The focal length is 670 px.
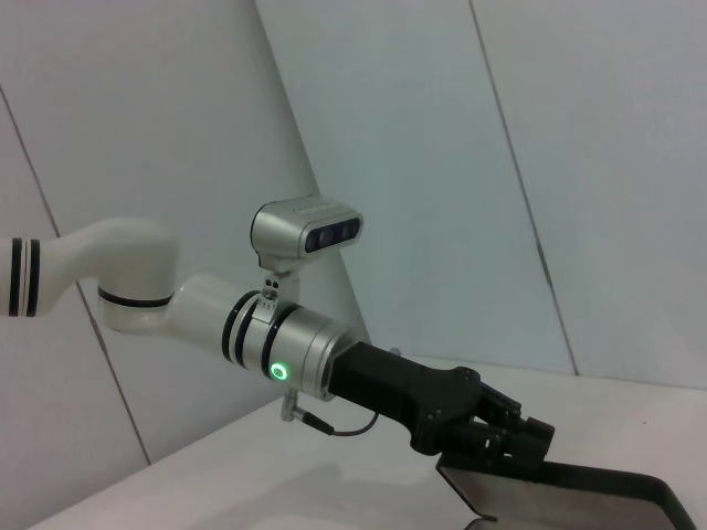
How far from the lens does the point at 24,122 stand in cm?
85.1

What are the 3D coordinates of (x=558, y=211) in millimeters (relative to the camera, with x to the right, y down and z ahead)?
(190, -54, 645)

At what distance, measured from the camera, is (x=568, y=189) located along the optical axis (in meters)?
0.628

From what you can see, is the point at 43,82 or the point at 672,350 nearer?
the point at 672,350

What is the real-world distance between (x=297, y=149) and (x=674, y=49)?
0.639 meters

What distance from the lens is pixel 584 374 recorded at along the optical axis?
2.237 feet

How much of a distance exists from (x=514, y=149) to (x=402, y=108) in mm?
166

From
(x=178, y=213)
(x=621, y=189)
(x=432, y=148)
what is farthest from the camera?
(x=178, y=213)

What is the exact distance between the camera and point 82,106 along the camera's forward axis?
88.9 centimetres

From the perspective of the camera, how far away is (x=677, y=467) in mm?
499

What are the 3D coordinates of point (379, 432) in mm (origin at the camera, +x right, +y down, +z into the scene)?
(19, 171, 694)

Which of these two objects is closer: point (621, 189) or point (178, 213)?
point (621, 189)

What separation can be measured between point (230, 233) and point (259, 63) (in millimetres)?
265

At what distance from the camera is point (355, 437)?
701mm

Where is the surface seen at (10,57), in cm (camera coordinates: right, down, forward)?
(-43.8, -26.2, 84.3)

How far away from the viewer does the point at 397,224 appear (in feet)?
2.785

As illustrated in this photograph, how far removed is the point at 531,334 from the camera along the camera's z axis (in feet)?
2.364

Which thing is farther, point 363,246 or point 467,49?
point 363,246

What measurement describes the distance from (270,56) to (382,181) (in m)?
0.329

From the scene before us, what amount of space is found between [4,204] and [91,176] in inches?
4.30

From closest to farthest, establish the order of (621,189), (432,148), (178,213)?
1. (621,189)
2. (432,148)
3. (178,213)

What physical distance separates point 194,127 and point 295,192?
0.182m

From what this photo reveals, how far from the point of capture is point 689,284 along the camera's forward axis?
1.862ft
